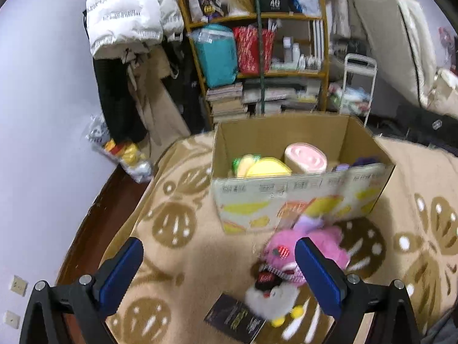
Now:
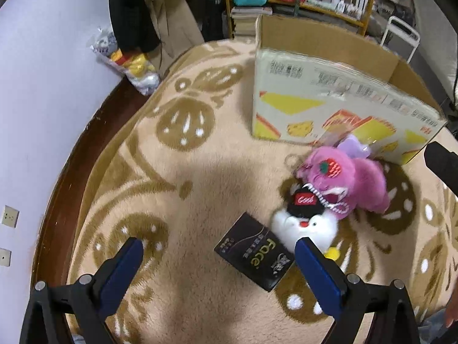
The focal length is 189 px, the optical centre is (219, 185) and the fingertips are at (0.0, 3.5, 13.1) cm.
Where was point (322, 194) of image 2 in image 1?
[280, 270]
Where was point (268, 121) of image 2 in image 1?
[233, 222]
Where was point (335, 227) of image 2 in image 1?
[295, 292]
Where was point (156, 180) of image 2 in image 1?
[157, 273]
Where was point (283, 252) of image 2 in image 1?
[253, 317]
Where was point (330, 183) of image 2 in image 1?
[284, 262]
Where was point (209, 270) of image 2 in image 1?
[202, 335]
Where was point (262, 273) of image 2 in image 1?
[240, 333]
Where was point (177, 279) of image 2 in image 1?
[179, 342]
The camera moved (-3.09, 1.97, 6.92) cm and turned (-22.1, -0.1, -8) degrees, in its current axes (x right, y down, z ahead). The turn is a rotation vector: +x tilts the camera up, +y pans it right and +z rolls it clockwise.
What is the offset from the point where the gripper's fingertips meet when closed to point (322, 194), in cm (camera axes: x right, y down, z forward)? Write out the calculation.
In image 1: (280, 270)
Lens distortion: too large to triangulate
Depth ~ 15.2 cm
Right of the camera ~ 9.3 cm
Down from the camera ~ 0.8 cm
Offset = (right, down, depth) - fingertips = (9.3, 0.8, 15.2) - (0.0, 3.5, 13.1) = (9.3, -2.7, 2.1) cm
Between the fingers? no
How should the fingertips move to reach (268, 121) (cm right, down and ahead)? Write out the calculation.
In image 1: (233, 222)
Lens distortion: too large to triangulate
Depth ~ 17.9 cm
Right of the camera ~ 5.0 cm
Down from the camera ~ -6.5 cm
Offset = (right, down, depth) - fingertips = (5.0, -6.5, 17.9) - (0.0, 3.5, 13.1) = (5.0, -10.0, 4.8) cm
Between the fingers? no
